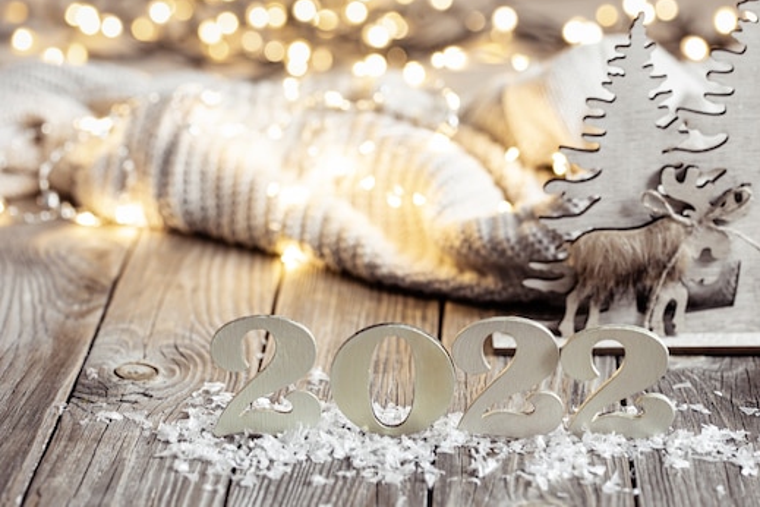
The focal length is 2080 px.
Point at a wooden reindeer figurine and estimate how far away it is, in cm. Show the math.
Pixel: (653, 251)
Edge pixels: (558, 328), (744, 185)
Apparent span = √((744 - 558)² + (328 - 185)²) = 235 px
Actual span ≈ 9.6 cm
Depth = focal length × actual span / apparent span = 2080 × 9.6 / 235 = 85.0 cm
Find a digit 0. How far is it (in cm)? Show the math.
Pixel: (423, 384)
Edge pixels: (331, 375), (454, 383)
Apparent span = √((454 - 331)² + (383 - 375)²) = 123 px
Actual span ≈ 4.5 cm
Depth = focal length × actual span / apparent span = 2080 × 4.5 / 123 = 76.1 cm
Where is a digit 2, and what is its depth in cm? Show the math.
Pixel: (268, 377)
Edge pixels: (265, 317), (268, 433)
Apparent span = √((268 - 265)² + (433 - 317)²) = 116 px
Actual span ≈ 4.2 cm
Depth = focal length × actual span / apparent span = 2080 × 4.2 / 116 = 75.3 cm
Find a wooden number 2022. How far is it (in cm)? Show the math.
Pixel: (444, 378)
Edge pixels: (215, 361), (672, 405)
Apparent span = √((672 - 215)² + (405 - 361)²) = 459 px
Actual span ≈ 16.8 cm
Depth = focal length × actual span / apparent span = 2080 × 16.8 / 459 = 76.1 cm
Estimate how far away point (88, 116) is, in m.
1.06
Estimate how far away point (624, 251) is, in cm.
84.9
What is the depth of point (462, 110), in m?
1.06
